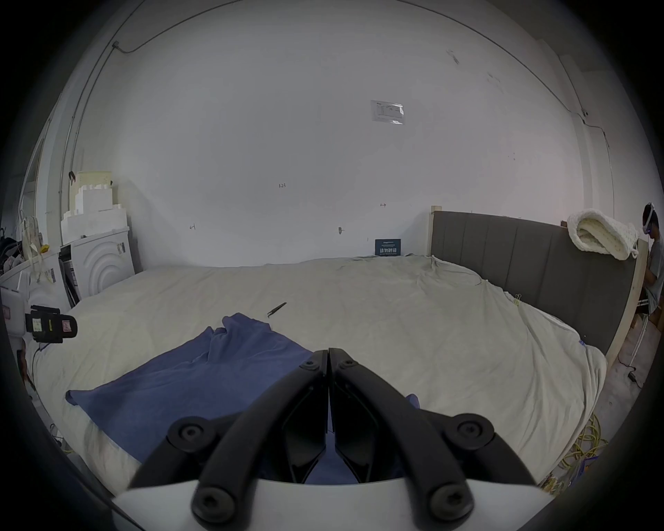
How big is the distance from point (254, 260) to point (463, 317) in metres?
1.132

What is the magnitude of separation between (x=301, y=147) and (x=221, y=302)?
94.8cm

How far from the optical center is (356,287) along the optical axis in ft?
2.444

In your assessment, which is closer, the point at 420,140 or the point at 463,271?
the point at 463,271

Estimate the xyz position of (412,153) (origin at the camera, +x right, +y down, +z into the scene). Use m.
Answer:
(0.518, -0.728, 1.069)

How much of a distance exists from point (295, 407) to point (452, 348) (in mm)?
452

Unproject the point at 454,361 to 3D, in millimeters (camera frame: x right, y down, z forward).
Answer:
(263, 204, 338)

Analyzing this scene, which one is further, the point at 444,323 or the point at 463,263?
the point at 463,263

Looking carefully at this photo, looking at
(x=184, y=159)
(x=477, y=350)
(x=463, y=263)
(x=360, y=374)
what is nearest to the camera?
(x=360, y=374)

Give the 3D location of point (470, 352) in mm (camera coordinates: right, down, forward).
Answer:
(315, 198, 349)

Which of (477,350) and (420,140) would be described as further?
(420,140)

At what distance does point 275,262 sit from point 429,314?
0.941 m

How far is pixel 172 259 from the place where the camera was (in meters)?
1.122

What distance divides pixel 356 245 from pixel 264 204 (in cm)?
61.6

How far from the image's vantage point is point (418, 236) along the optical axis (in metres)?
1.224

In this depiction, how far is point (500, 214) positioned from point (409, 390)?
1.705 metres

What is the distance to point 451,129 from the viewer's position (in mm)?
1015

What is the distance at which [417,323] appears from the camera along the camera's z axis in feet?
1.596

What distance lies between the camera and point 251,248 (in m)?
1.158

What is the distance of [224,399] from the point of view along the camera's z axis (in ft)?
0.857

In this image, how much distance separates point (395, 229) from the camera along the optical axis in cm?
120.2

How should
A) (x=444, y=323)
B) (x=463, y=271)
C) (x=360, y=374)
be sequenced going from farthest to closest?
(x=463, y=271) > (x=444, y=323) > (x=360, y=374)

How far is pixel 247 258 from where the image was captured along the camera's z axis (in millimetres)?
1170
